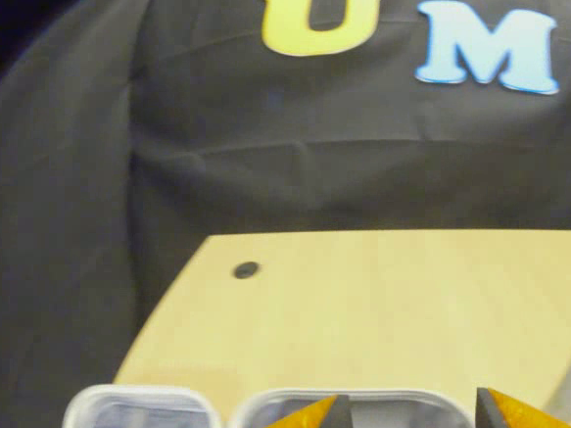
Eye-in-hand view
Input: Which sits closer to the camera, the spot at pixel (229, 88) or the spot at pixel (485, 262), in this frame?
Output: Between the spot at pixel (229, 88) and the spot at pixel (485, 262), the one more in the foreground is the spot at pixel (485, 262).
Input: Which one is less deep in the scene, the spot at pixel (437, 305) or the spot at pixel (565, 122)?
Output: In this photo, of the spot at pixel (437, 305) and the spot at pixel (565, 122), the one closer to the camera is the spot at pixel (437, 305).
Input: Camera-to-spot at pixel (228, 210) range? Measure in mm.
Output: From the viewpoint of this photo, the spot at pixel (228, 210) is 1080 mm away.
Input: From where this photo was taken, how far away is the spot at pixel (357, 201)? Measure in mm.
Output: In this image, the depth of the spot at pixel (357, 201) is roughly 964 mm.
